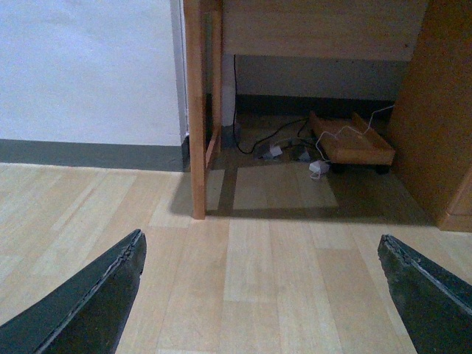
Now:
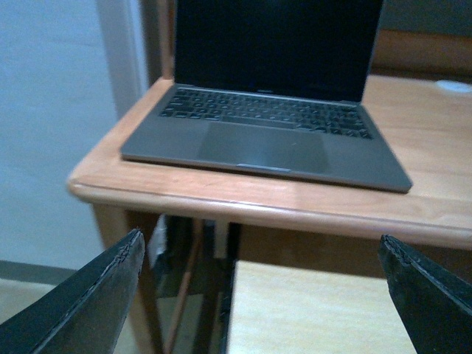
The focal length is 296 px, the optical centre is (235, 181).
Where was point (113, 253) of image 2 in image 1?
on the gripper
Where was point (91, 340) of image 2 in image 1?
on the gripper
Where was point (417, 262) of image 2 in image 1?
on the gripper
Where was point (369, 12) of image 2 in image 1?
out of view
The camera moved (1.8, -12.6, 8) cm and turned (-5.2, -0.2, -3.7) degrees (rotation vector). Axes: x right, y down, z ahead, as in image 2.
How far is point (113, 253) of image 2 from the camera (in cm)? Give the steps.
Same point in image 1: it moves with the camera, so can't triangulate
Depth by eye ≈ 8.3 cm
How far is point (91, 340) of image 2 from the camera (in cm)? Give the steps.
Same point in image 1: it moves with the camera, so can't triangulate
Depth by eye ≈ 7.1 cm
